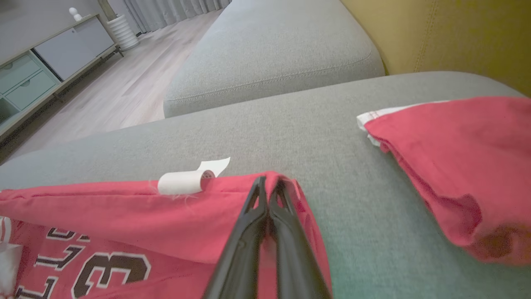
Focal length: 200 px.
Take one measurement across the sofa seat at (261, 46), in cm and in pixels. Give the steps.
Actual size ≈ 49.0 cm
Edge pixels: (185, 61), (361, 27)
Size in pixels = √((361 - 185)² + (61 - 27)²) = 179 px
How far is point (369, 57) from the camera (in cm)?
42.7
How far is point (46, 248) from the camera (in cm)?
20.3
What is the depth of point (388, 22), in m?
0.416
